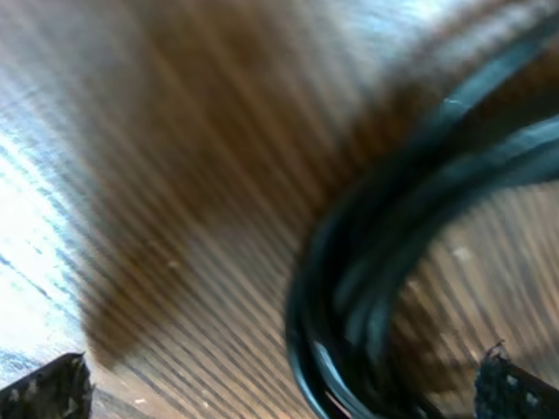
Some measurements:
Measured from the camera, pixel (160, 72) is 7.6 cm away.
The scene depth at pixel (136, 8) is 7.1 cm.
The segment joining pixel (136, 8) and pixel (539, 186) has a length of 8.3 cm.
Looking through the camera, pixel (528, 169) is about 8.4 cm away.
